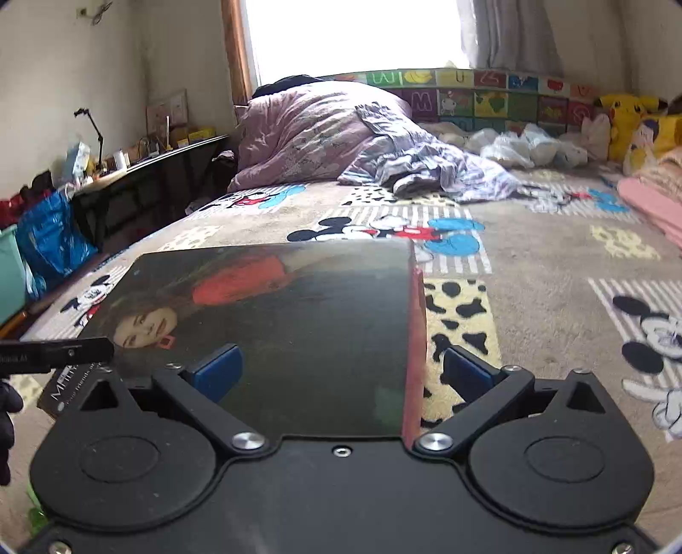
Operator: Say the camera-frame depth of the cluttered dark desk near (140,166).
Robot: 113.2 centimeters
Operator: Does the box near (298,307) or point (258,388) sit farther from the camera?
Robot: the box near (298,307)
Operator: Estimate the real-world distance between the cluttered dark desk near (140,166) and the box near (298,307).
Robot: 138.7 centimeters
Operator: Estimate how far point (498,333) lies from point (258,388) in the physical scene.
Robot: 28.8 centimeters
